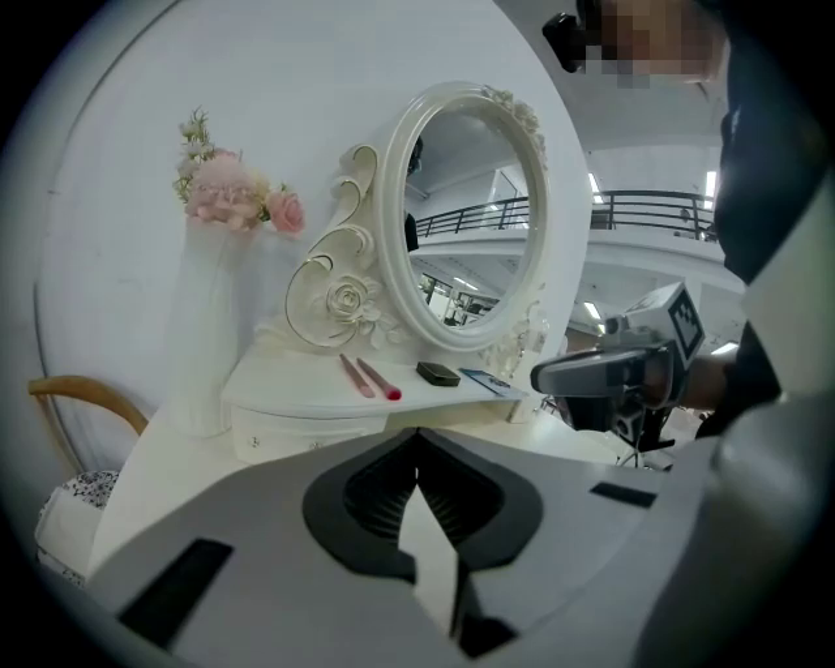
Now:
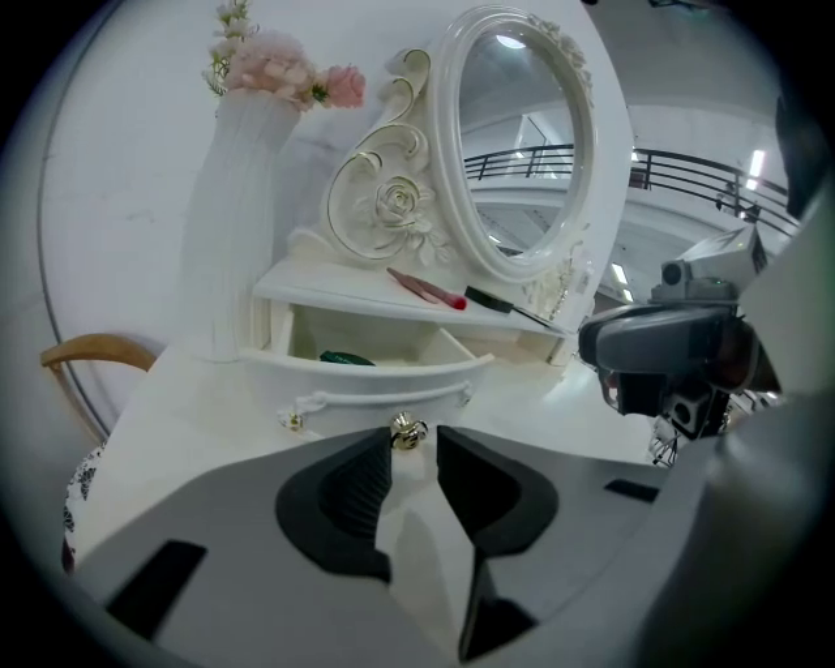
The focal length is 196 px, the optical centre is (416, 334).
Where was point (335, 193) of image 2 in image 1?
[292, 293]
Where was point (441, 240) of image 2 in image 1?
[391, 325]
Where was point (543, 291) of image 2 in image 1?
[501, 353]
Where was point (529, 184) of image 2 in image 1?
[501, 236]
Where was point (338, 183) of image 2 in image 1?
[294, 284]
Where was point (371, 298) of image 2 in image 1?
[310, 402]
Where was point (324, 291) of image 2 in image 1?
[272, 399]
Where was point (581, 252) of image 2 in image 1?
[537, 312]
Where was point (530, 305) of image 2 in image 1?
[488, 367]
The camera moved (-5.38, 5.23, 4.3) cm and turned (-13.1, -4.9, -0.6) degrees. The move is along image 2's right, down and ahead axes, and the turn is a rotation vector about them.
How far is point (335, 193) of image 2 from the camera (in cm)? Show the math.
Match in image 1: (292, 293)
Lens distortion: too large to triangulate
Estimated depth ≈ 19.1 cm
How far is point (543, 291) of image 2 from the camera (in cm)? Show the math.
Match in image 1: (501, 353)
Lens distortion: too large to triangulate
Estimated depth ≈ 48.2 cm
